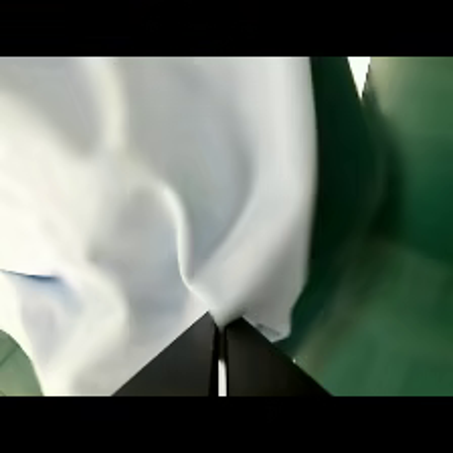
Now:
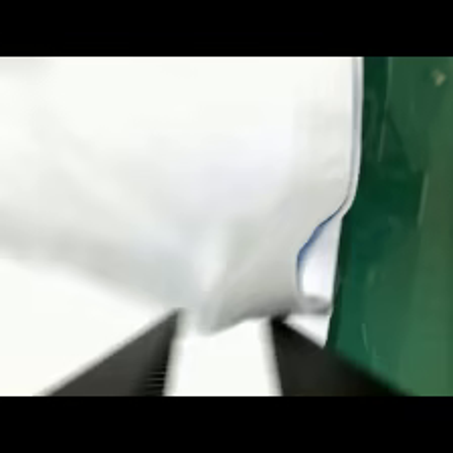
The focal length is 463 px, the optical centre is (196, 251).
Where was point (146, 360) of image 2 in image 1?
on the gripper
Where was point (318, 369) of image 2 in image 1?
on the gripper
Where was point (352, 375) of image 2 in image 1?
on the gripper
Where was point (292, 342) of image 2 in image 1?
on the gripper
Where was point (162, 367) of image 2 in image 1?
on the gripper
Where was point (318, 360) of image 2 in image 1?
on the gripper
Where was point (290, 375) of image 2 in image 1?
on the gripper
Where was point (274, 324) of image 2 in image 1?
on the gripper
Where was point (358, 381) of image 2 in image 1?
on the gripper
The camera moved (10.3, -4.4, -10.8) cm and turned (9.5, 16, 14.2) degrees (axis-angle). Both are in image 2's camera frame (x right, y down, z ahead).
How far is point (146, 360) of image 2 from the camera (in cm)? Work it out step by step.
Same point in image 1: it moves with the camera, so can't triangulate
Estimated depth ≈ 12.2 cm
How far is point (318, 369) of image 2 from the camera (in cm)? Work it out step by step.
Same point in image 1: it moves with the camera, so can't triangulate
Estimated depth ≈ 11.4 cm
